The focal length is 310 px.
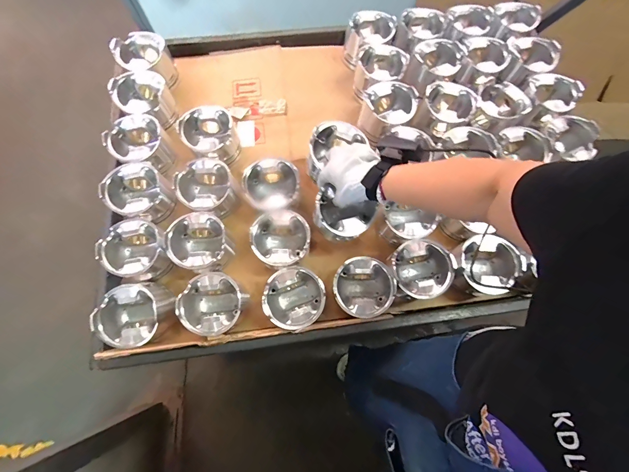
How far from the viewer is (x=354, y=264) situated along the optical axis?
22.87 inches

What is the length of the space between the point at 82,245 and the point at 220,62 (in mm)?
900

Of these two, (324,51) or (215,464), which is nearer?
(324,51)

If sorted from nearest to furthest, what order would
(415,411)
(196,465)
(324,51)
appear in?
1. (415,411)
2. (324,51)
3. (196,465)

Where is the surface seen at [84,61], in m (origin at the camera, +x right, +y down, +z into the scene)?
(-1.116, -0.846, 1.495)

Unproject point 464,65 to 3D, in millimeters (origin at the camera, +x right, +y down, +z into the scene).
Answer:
(352, -401, 723)

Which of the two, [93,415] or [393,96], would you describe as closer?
[393,96]

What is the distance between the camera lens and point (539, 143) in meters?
0.637

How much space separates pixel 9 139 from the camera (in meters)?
1.259

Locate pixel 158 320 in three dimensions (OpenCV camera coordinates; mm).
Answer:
(-292, 158, 578)

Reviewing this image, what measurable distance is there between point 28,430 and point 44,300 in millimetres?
440

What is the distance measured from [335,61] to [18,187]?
1348 millimetres

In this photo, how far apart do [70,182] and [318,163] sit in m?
1.216

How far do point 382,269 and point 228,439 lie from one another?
955 millimetres

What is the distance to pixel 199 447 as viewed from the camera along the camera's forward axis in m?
1.056

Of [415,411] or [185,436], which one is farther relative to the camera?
[185,436]

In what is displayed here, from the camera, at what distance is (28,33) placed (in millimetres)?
1535

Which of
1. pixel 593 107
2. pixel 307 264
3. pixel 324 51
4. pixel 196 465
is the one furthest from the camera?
pixel 593 107

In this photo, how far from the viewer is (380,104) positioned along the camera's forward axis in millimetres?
698

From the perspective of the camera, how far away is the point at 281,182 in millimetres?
648

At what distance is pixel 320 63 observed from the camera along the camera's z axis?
31.16 inches

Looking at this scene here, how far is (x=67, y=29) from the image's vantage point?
61.71 inches

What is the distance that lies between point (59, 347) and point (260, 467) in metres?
0.821
